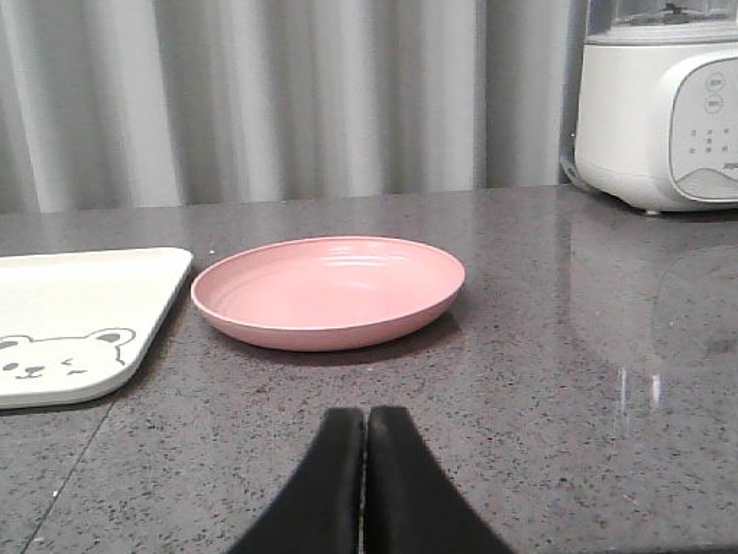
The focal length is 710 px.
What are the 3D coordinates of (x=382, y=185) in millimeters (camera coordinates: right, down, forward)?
(17, -112, 890)

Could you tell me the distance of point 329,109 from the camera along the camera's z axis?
2.846ft

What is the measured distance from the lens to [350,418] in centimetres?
11.1

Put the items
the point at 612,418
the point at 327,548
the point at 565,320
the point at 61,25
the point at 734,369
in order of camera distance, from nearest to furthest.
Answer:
1. the point at 327,548
2. the point at 612,418
3. the point at 734,369
4. the point at 565,320
5. the point at 61,25

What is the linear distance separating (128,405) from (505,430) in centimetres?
20.9

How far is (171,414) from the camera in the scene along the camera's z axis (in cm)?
39.5

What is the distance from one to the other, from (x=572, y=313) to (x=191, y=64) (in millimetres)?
562

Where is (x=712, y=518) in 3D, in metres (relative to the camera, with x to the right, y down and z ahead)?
(0.140, 0.099, 0.296)

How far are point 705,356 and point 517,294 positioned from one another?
0.479 ft

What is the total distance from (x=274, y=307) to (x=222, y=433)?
0.516 ft

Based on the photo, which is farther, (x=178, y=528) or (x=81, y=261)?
(x=81, y=261)

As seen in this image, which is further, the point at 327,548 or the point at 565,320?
the point at 565,320

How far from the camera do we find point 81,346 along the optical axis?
47.3 centimetres

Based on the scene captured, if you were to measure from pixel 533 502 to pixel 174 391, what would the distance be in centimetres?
21.6

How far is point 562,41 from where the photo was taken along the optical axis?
858 millimetres

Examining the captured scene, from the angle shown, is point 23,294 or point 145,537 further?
point 23,294

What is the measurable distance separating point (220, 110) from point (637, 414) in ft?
2.122

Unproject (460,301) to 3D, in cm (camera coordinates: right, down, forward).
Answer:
(6.8, 1.8, 53.1)

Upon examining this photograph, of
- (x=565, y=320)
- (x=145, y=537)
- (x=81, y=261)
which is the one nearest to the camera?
(x=145, y=537)

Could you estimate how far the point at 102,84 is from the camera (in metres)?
0.857

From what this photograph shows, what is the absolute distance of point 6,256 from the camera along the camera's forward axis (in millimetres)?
638

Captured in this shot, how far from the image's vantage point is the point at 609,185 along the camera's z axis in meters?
0.744

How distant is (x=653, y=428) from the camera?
14.19 inches
